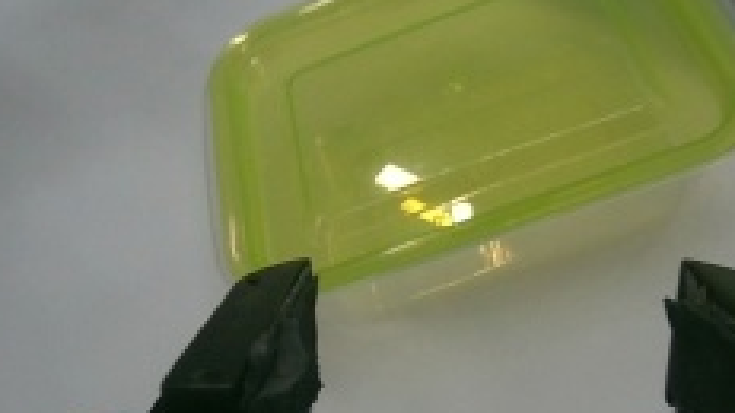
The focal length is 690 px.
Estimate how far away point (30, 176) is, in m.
0.301
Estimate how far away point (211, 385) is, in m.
0.069
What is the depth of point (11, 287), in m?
0.276
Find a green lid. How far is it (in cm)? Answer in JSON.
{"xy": [532, 74], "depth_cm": 22.8}
